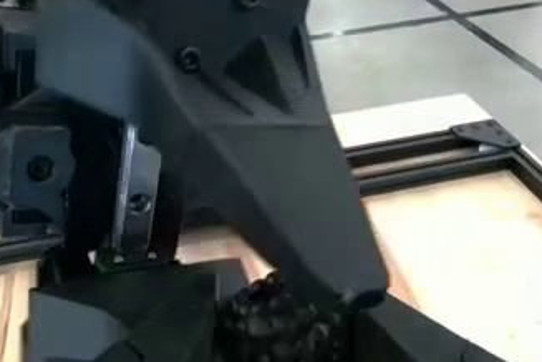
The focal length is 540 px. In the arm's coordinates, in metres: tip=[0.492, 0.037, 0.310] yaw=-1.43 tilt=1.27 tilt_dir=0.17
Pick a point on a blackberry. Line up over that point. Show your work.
Blackberry: pixel (277, 349)
Where the gripper would land: (280, 295)
Offset right in the image ≈ -0.002 m
Offset up in the image ≈ -0.021 m
Image right, in the arm's axes = (cos(yaw), sin(yaw)) = (cos(-1.43), sin(-1.43)) = (0.140, -0.990)
Image up, in the arm's axes = (-sin(yaw), cos(yaw)) = (0.990, 0.140)
Move = offset right · image right + offset up · image up = -0.002 · (0.140, -0.990) + (-0.021) · (0.990, 0.140) = (-0.021, -0.001) m
Goal = tip + move = (0.492, 0.037) + (-0.021, -0.001) = (0.471, 0.036) m
Length of the move = √((-0.021)² + (-0.001)²) = 0.021 m
Lined up already (within 0.02 m)? 0.021 ≥ 0.02, so no
